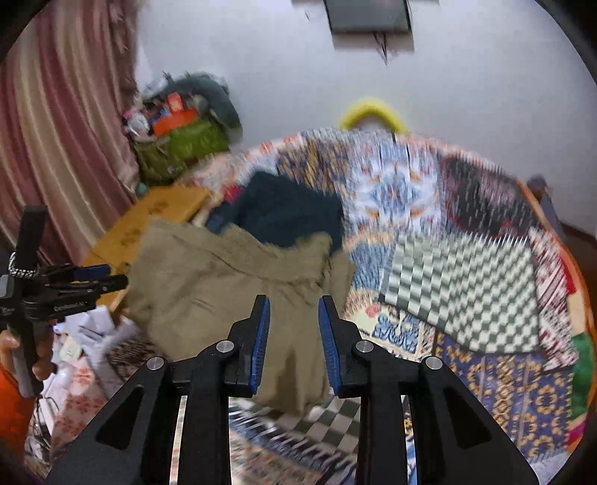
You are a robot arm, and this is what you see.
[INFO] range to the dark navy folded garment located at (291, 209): 15 inches
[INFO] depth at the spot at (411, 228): 15 inches
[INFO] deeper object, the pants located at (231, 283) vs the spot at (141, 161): the spot at (141, 161)
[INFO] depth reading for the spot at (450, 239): 13 inches
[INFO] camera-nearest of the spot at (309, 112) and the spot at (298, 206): the spot at (298, 206)
